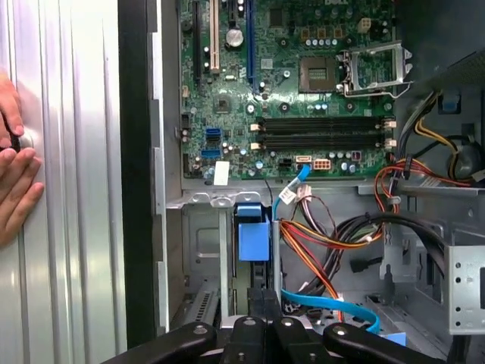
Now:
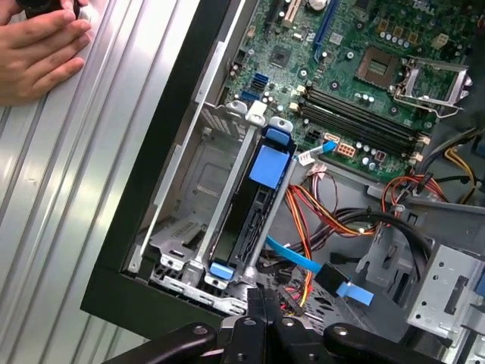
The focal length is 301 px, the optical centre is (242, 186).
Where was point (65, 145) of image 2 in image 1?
[59, 269]
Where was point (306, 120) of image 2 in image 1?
[272, 153]
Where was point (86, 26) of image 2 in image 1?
[30, 154]
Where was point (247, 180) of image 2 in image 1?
[239, 262]
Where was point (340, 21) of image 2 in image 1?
[264, 46]
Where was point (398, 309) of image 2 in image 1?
[436, 304]
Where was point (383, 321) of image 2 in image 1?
[427, 318]
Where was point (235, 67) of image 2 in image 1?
[184, 132]
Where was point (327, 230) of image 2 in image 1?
[336, 252]
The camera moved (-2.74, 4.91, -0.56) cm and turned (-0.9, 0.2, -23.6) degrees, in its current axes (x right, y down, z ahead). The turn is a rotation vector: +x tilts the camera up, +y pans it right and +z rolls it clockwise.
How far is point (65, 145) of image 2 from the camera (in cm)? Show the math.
Same point in image 1: (59, 269)
Lens distortion: small
Corrected for the turn = (59, 269) rotated by (0.9, -0.2, 23.6) degrees = (41, 184)
Shift in y = 184 - 145 = 39 px
Pixels from centre = 184 - 186 = -2 px
Depth = (focal length * move down - pixels from centre * move ahead) / shift = (301 * 4.91 - (-2) * (-0.56)) / 39 = (1477.91 - 1.12) / 39 = 1476.79 / 39 = 37.9 cm
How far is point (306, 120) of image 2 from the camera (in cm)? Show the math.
Same point in image 1: (272, 153)
Lens distortion: small
Corrected for the turn = (272, 153) rotated by (0.9, -0.2, 23.6) degrees = (283, 163)
Shift in y = 163 - 120 = 43 px
Pixels from centre = 163 - 186 = -23 px
Depth = (focal length * move down - pixels from centre * move ahead) / shift = (301 * 4.91 - (-23) * (-0.56)) / 43 = (1477.91 - 12.88) / 43 = 1465.03 / 43 = 34.1 cm
